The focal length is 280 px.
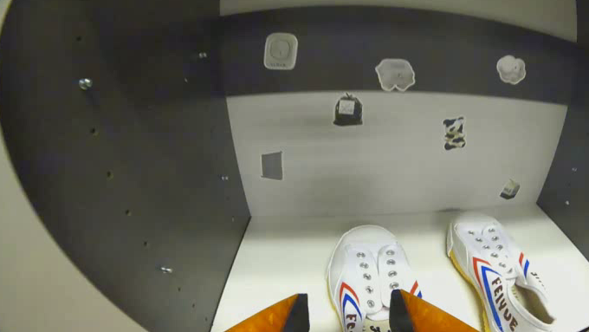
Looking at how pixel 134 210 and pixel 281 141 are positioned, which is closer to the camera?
pixel 134 210

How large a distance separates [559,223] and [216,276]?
1.682ft

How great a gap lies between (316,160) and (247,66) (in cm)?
16.9

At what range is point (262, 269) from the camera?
12.69 inches

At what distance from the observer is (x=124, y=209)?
0.496 ft

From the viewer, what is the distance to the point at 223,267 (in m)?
0.31

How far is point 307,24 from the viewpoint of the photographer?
0.954 ft

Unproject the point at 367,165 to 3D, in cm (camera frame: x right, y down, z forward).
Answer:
(9.9, -0.1, 36.8)

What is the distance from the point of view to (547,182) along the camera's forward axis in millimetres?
323

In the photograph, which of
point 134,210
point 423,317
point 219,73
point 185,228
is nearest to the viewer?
point 423,317

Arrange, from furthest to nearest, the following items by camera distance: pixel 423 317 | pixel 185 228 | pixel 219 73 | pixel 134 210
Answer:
pixel 219 73
pixel 185 228
pixel 134 210
pixel 423 317

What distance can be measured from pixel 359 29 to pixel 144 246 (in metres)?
0.32

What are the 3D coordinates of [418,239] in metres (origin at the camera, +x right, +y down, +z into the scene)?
(0.167, 0.116, 0.338)

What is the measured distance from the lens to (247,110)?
1.157 ft

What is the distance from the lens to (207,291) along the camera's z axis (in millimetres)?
253

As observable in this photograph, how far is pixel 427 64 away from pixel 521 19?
6.74 inches

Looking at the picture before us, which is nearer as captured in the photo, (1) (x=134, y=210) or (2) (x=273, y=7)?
(1) (x=134, y=210)

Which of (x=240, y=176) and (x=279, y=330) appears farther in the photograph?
(x=240, y=176)

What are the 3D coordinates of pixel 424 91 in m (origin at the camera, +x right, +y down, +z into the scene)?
(0.159, -0.108, 0.307)

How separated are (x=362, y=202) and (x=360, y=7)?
0.999 feet

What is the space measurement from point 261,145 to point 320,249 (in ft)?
0.58

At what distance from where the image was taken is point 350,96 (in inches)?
12.87

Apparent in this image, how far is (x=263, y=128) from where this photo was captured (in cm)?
36.2
